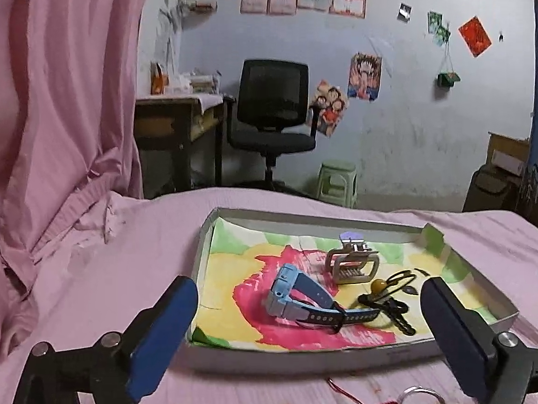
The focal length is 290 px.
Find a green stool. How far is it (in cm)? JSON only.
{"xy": [338, 183], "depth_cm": 200.1}
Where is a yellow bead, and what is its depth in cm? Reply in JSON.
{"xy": [378, 287], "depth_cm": 29.0}
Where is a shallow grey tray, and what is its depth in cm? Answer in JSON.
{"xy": [314, 358], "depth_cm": 18.3}
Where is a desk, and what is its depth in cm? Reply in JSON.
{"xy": [174, 117], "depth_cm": 86.3}
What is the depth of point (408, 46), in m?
2.005
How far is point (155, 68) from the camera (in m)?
1.288
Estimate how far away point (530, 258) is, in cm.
43.3
